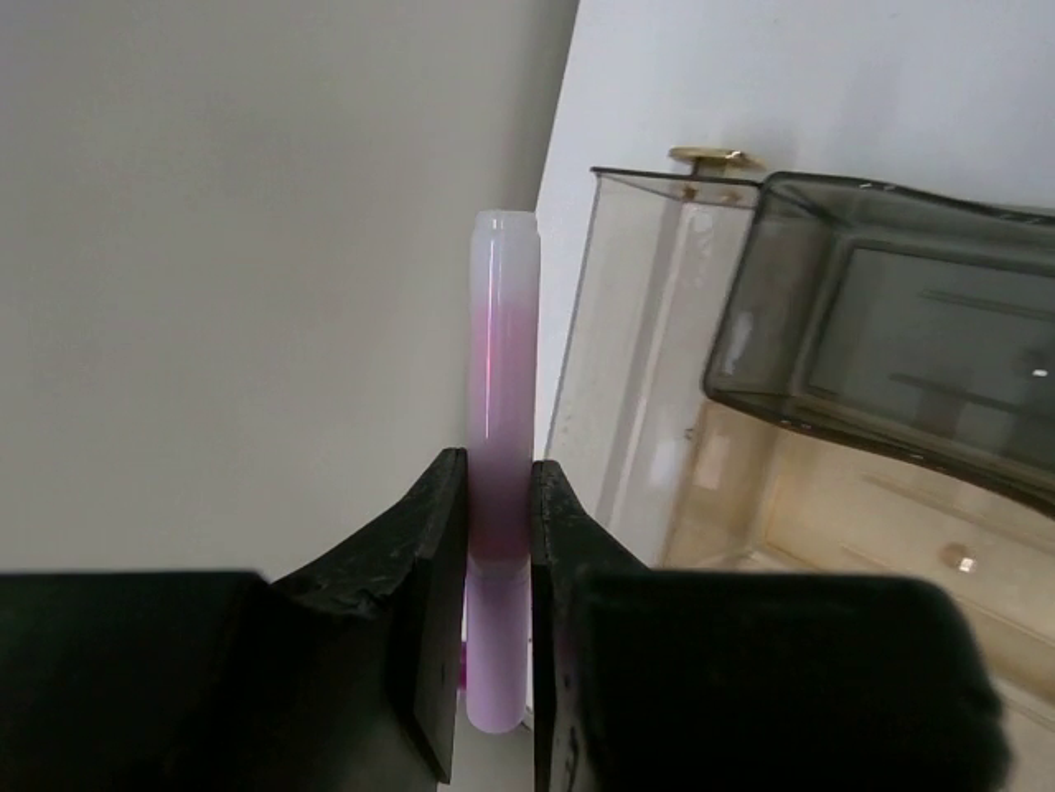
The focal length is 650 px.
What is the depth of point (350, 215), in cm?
33.8
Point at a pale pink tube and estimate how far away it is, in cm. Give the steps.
Location: (503, 268)
Endpoints: (498, 731), (505, 212)
Size in pixels = sqrt((505 - 498)^2 + (731 - 212)^2) = 519 px
True size ≈ 10.9 cm
Depth = focal length * true size / size in pixels = 650 * 10.9 / 519 = 13.7 cm
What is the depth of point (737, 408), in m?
0.225
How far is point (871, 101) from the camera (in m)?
0.253
